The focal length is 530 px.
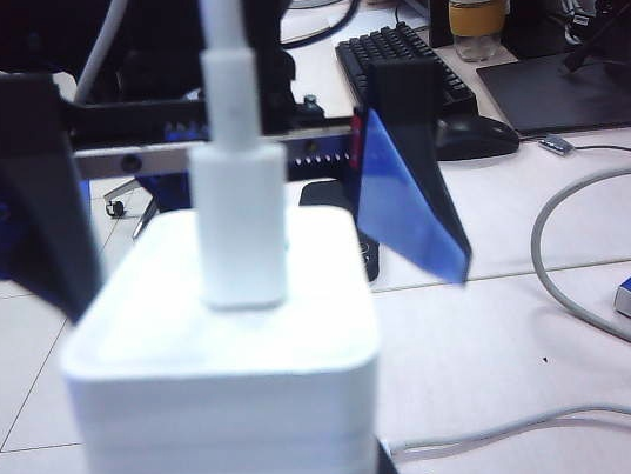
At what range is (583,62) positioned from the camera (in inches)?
29.33

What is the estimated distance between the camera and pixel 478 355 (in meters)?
0.389

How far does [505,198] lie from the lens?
1.801ft

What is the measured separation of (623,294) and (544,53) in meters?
0.561

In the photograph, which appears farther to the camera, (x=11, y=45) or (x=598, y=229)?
(x=598, y=229)

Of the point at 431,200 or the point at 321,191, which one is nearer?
the point at 431,200

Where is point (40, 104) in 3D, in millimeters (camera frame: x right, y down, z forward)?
(-69, -34, 135)

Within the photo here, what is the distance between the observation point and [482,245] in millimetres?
492

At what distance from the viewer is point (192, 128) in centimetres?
16.6

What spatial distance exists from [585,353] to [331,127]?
0.285m

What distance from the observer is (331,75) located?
36.14 inches

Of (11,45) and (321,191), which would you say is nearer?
(11,45)

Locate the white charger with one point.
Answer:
(222, 365)

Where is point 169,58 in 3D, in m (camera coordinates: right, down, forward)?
(-0.048, -0.059, 0.175)

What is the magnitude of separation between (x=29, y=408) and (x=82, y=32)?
150.8cm

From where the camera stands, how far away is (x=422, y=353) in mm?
399

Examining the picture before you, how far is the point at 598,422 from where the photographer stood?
33.2 centimetres

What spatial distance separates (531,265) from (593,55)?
0.446 meters
